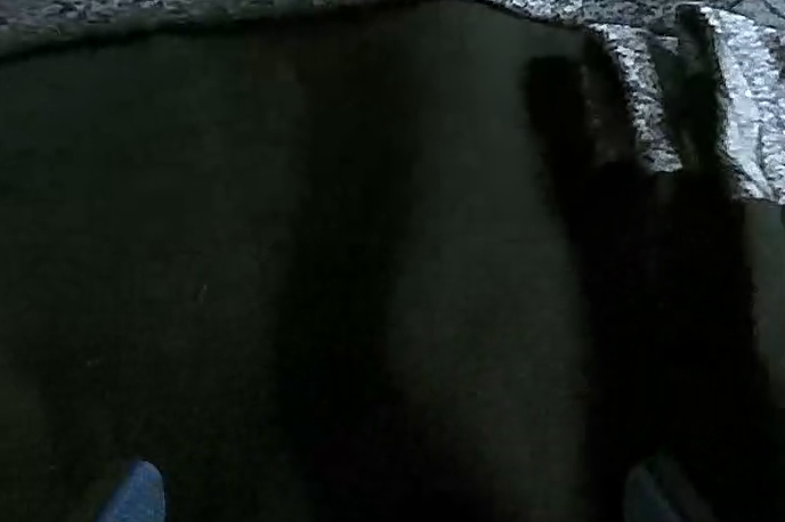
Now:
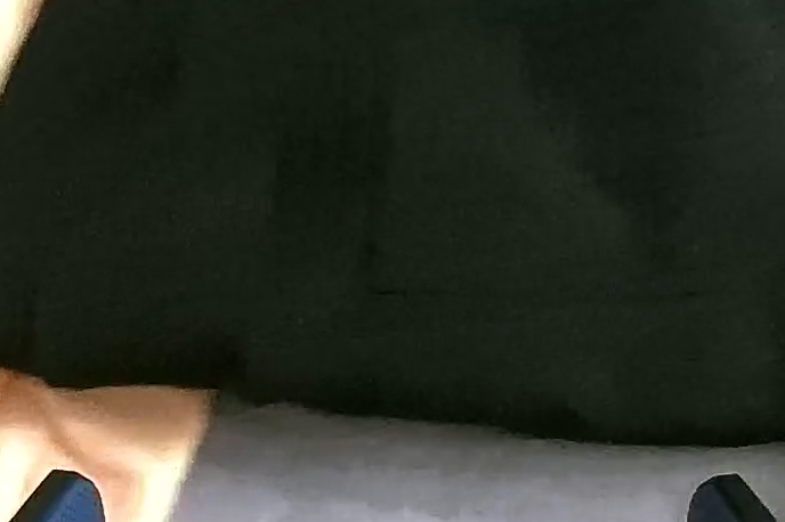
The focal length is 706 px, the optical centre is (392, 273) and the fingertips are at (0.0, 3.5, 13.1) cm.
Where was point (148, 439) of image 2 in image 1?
out of view
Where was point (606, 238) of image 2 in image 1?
[0, 417]
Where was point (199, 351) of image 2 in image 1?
out of view
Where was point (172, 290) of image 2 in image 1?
out of view
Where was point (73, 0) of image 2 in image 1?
out of view
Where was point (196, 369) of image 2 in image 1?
out of view
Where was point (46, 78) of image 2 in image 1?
out of view
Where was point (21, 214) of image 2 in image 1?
out of view
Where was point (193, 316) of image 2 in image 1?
out of view
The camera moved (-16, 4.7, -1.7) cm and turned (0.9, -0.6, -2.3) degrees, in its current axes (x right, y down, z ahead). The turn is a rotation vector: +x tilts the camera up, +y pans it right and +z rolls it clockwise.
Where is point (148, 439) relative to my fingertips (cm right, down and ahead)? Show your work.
Match in image 1: out of view, so can't triangulate
Estimated depth: about 18.3 cm
Right of the camera: about -6.7 cm
Down from the camera: about 4.6 cm
From the fingertips = (right, down, depth) - fingertips = (-6.7, 4.6, 18.3) - (0.0, 3.5, 13.1) = (-6.7, 1.1, 5.2) cm
If I closed now, would that point be between the fingertips? no
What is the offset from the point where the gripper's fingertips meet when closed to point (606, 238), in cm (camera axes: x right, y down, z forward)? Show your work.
Match in image 1: (0, 417)
Lens distortion: too large to triangulate
Estimated depth: about 18.1 cm
Right of the camera: about 5.7 cm
Down from the camera: about -0.9 cm
From the fingertips = (right, down, depth) - fingertips = (5.7, -0.9, 18.1) - (0.0, 3.5, 13.1) = (5.7, -4.4, 5.0) cm
If I closed now, would that point be between the fingertips? no
